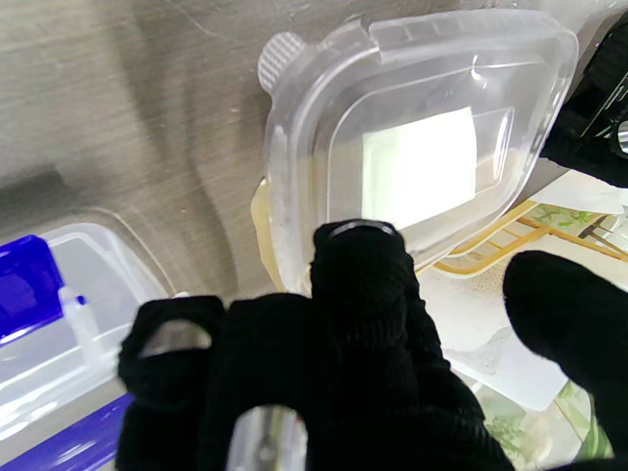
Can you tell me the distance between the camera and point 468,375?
39.5 centimetres

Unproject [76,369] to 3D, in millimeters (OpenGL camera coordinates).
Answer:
(-131, -75, -205)

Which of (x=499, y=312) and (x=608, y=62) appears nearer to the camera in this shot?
(x=608, y=62)

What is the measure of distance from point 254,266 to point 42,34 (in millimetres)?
161

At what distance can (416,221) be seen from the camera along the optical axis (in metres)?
0.17

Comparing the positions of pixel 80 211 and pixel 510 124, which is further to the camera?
pixel 510 124

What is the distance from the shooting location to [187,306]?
2.80 inches

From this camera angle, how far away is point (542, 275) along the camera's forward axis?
0.239ft

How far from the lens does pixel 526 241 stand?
1.764 ft

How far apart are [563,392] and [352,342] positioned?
1.431 feet

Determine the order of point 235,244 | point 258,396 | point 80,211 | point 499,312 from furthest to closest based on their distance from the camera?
point 499,312, point 235,244, point 80,211, point 258,396

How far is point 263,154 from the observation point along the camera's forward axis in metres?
0.17

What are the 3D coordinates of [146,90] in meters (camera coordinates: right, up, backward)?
(-0.056, 0.049, -0.122)

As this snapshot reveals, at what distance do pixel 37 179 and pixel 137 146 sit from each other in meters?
0.03

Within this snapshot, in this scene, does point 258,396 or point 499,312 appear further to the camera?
point 499,312

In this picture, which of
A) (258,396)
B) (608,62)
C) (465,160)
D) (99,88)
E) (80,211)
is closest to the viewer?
(258,396)

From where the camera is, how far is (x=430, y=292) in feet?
1.57

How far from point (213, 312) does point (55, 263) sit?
7.4 centimetres

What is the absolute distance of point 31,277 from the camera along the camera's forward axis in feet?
0.36

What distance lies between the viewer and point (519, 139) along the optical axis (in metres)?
0.18

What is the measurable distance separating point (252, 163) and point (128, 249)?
67 mm

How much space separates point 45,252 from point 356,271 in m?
0.10

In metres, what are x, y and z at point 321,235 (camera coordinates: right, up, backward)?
(0.002, 0.000, -0.079)
